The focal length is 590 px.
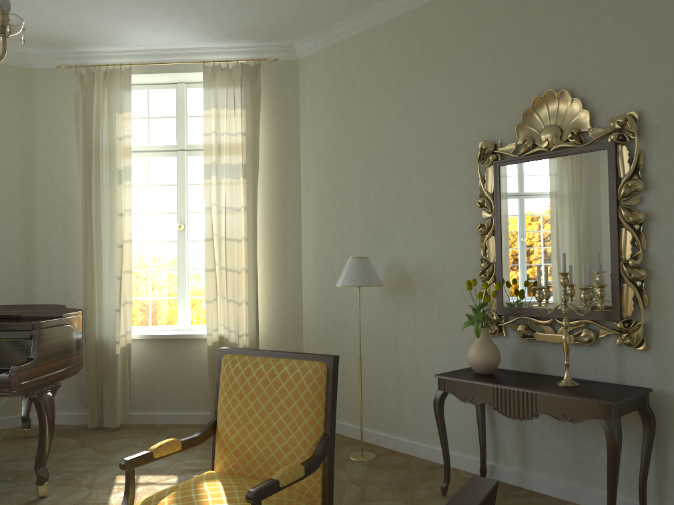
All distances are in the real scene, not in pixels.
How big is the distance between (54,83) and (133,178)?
1162 mm

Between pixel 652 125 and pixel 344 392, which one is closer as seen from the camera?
pixel 652 125

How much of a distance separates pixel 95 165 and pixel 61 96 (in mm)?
866

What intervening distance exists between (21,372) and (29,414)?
2.06m

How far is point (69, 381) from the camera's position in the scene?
5746mm

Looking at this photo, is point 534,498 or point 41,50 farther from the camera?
point 41,50

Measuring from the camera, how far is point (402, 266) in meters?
4.71

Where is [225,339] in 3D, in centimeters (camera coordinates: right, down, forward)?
(-105, 82, 557)

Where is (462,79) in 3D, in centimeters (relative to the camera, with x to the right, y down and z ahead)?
(91, -126, 429)

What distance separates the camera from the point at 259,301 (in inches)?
223

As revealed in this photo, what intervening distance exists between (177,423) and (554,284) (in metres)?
3.77

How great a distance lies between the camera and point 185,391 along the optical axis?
5.68 meters

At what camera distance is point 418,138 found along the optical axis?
4600 mm

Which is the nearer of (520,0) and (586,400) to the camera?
(586,400)

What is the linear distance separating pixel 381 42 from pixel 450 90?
89 cm

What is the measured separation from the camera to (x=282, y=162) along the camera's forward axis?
5695 millimetres

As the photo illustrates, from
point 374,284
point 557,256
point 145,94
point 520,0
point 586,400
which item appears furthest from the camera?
point 145,94

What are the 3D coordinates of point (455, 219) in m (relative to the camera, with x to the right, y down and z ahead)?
(0.87, -0.24, 4.33)

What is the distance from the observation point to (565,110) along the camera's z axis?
3.69 m

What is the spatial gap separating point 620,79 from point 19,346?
4.04 m

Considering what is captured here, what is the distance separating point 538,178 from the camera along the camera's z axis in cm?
379

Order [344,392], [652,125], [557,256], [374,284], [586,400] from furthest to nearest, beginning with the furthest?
1. [344,392]
2. [374,284]
3. [557,256]
4. [652,125]
5. [586,400]

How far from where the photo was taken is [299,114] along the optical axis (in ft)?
18.7
